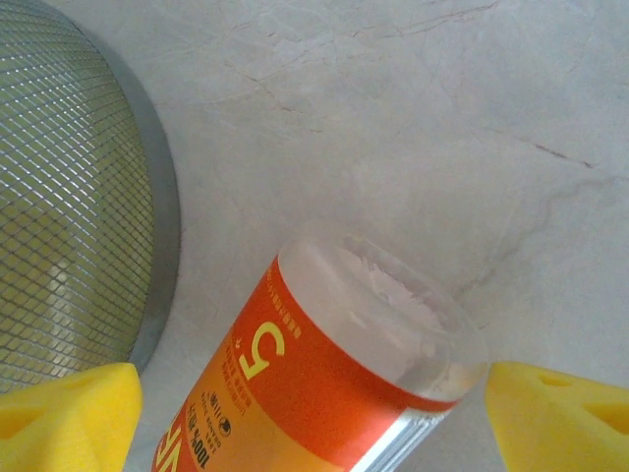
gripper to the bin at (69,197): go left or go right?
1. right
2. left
2.

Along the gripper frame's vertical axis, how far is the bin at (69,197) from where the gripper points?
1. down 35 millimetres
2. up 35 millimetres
2.

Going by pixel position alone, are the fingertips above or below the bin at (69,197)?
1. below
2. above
1.

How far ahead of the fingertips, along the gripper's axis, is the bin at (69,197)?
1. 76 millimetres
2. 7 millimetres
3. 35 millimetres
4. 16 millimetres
3.

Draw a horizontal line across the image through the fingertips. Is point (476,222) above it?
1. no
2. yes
2.

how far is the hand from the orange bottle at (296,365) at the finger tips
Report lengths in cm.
1.2 centimetres

